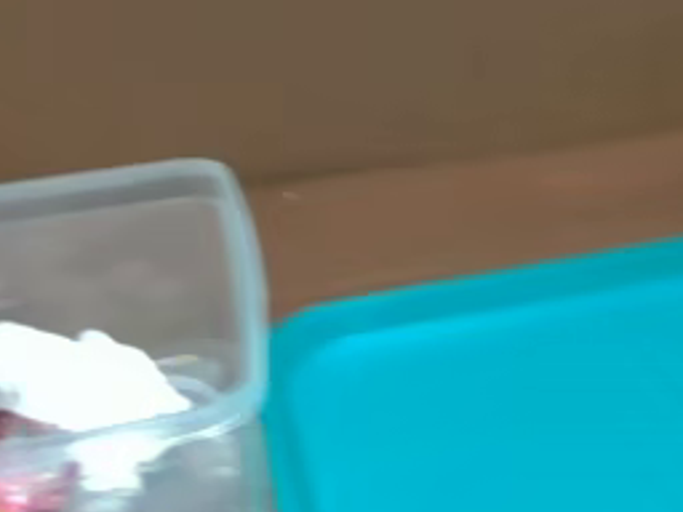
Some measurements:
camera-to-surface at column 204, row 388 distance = 0.396 m
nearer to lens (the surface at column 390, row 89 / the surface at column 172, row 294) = the surface at column 172, row 294
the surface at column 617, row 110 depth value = 0.633 m
